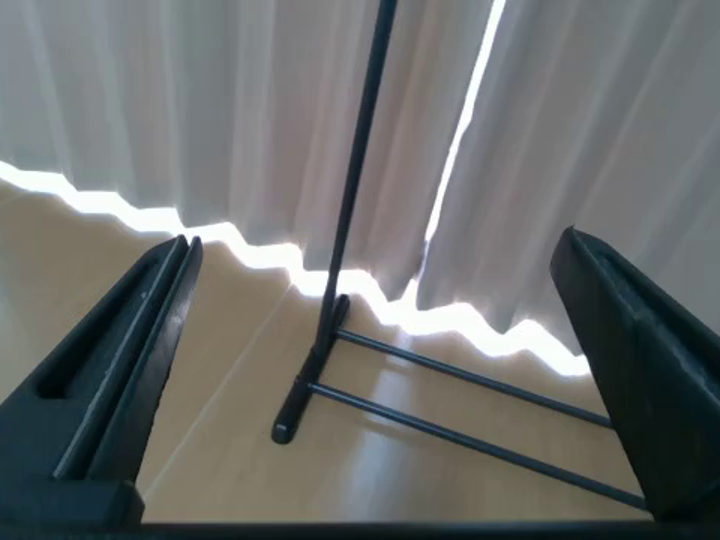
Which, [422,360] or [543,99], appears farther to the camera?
[422,360]

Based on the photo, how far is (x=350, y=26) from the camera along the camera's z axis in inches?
33.14

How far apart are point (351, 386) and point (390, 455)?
155 millimetres

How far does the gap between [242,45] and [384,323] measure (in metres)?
0.645

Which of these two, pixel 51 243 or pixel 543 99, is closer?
pixel 543 99

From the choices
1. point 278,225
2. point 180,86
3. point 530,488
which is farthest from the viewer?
point 278,225

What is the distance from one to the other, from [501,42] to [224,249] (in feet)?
2.479

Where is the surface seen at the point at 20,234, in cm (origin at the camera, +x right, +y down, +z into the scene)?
(-80.3, -8.3, 111.3)

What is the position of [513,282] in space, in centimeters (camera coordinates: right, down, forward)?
(31.8, 2.6, 102.9)

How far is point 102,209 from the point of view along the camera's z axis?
4.048ft

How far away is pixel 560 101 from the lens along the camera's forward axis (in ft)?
2.735

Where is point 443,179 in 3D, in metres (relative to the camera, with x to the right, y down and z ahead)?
(0.161, -0.178, 0.960)

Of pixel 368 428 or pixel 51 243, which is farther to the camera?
pixel 51 243

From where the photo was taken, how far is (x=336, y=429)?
861 mm

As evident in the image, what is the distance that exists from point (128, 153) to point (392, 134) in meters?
0.636

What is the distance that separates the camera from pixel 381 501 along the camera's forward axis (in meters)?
0.775

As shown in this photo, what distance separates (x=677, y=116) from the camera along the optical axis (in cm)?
79.5

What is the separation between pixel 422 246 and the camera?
3.437ft

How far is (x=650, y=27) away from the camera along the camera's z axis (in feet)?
2.423

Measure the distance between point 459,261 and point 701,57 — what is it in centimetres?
52.1

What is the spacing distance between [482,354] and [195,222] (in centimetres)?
75.1

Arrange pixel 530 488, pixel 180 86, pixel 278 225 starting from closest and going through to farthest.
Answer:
pixel 530 488
pixel 180 86
pixel 278 225

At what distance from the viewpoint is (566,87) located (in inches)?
32.25
